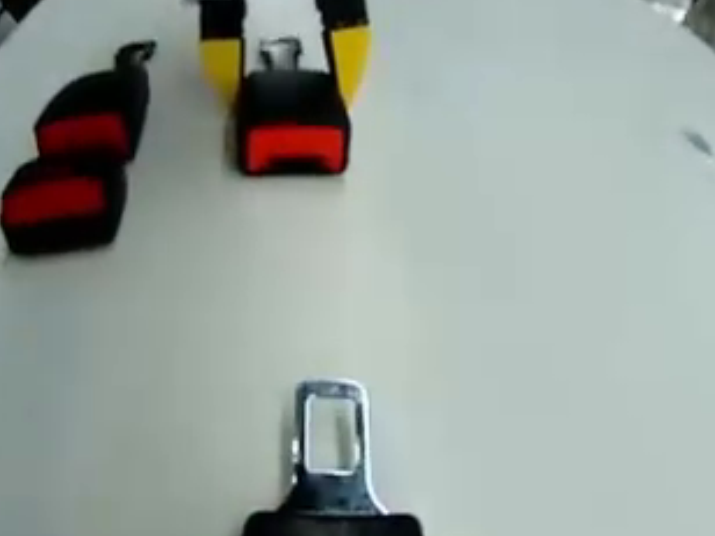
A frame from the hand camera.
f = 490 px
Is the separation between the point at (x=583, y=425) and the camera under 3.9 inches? no
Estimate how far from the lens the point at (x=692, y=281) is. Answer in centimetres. 23.6 centimetres
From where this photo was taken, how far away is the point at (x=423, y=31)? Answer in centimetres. 38.4 centimetres
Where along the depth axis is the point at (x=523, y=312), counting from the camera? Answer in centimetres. 19.6 centimetres
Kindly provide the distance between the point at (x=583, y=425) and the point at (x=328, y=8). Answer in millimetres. 216 millimetres
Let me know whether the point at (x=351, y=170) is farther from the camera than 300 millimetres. no
